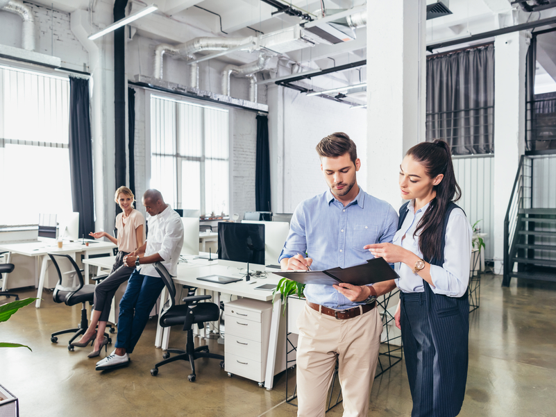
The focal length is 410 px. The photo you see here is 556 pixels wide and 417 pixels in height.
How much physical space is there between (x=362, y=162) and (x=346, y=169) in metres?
11.3

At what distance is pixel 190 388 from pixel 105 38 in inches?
235

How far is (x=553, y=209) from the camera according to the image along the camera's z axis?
643 centimetres

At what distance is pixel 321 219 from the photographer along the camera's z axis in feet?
5.50

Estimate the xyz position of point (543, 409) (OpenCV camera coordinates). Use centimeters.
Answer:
(172, 130, 267)

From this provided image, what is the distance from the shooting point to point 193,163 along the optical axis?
844cm

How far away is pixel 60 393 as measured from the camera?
2865 millimetres

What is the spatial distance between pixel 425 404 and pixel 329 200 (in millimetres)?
829

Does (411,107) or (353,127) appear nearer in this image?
(411,107)

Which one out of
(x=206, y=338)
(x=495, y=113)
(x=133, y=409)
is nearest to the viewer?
(x=133, y=409)

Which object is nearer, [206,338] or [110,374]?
[110,374]

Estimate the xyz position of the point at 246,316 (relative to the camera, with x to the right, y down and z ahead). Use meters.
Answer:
(-0.24, 0.81, 3.03)

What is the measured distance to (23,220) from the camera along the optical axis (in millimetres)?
6295

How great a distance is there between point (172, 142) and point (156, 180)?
0.85 meters

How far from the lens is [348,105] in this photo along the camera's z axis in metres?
11.8

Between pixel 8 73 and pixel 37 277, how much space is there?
10.2ft

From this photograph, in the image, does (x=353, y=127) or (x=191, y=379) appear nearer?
(x=191, y=379)

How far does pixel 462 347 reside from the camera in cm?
145

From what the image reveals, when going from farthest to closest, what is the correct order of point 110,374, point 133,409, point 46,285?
point 46,285
point 110,374
point 133,409

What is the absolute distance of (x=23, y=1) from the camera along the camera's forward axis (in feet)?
19.6

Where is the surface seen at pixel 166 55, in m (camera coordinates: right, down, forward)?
(-2.15, -2.95, 7.83)

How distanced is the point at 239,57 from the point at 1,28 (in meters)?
4.32

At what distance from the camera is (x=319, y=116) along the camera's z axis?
10.8 meters
